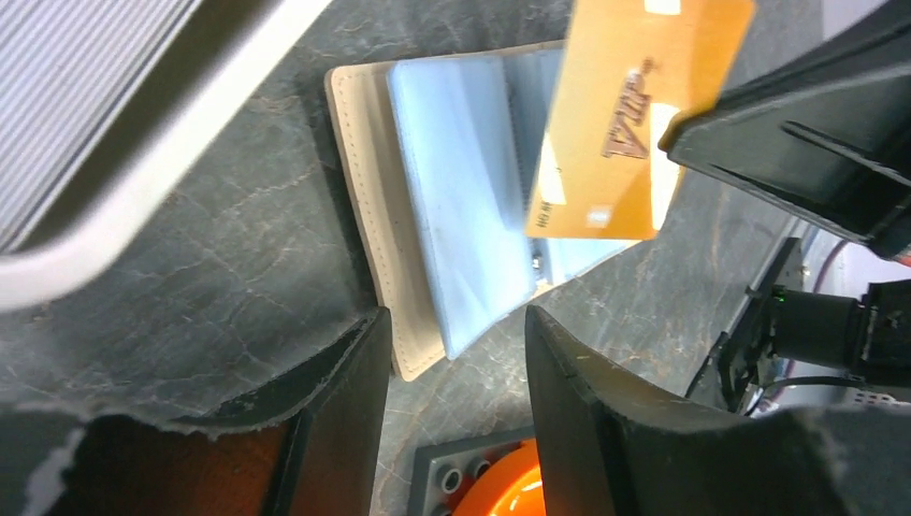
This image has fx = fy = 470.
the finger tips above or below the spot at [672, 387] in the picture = above
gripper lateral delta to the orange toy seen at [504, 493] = 0.017 meters right
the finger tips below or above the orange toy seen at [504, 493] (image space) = above
